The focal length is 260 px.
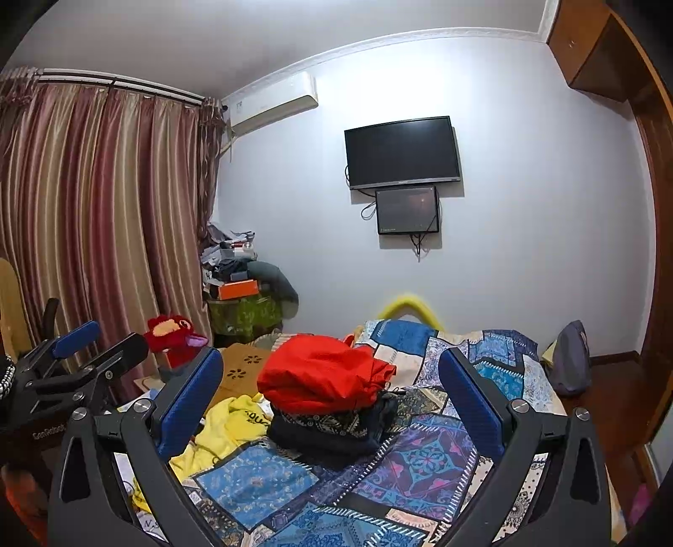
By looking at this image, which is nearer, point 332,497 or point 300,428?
point 332,497

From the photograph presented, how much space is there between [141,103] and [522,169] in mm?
2636

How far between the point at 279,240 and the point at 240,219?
0.43m

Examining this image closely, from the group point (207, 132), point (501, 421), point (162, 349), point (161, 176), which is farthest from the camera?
point (207, 132)

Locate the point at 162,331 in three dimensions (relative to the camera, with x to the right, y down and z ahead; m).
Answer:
(-0.775, 0.249, 1.005)

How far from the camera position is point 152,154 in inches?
53.07

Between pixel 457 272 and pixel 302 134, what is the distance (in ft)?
4.66

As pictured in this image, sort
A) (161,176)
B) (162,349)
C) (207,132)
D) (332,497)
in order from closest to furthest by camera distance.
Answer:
(332,497), (162,349), (161,176), (207,132)

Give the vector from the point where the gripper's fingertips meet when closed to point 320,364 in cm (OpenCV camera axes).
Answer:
(-1.7, 13.3, 35.8)

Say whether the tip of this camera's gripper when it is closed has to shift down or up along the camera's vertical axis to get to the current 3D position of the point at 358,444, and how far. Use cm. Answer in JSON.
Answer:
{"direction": "down", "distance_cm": 27.9}

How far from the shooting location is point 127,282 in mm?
1223

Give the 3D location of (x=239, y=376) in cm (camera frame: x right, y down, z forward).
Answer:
(-33.2, 36.9, 87.8)

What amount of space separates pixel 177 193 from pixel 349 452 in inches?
74.17

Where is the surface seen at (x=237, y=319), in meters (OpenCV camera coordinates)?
(-0.606, 0.271, 1.628)

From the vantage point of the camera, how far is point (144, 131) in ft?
4.24

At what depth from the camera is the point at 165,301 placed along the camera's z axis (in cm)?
146.6

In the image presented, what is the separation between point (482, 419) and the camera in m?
0.07

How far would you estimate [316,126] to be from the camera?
1619mm

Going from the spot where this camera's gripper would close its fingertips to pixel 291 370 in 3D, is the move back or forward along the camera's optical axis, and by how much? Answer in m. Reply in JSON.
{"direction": "forward", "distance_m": 0.307}

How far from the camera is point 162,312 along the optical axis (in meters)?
1.45

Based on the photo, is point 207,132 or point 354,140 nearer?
point 354,140

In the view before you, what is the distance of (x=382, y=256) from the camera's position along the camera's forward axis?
161.4cm

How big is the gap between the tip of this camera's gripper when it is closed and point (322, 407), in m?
0.35

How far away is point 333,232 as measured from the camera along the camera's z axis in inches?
67.76

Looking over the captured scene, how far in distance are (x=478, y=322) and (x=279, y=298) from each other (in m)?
1.40

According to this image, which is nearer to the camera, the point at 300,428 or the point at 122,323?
the point at 300,428

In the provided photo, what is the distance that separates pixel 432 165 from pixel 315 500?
5.134 ft
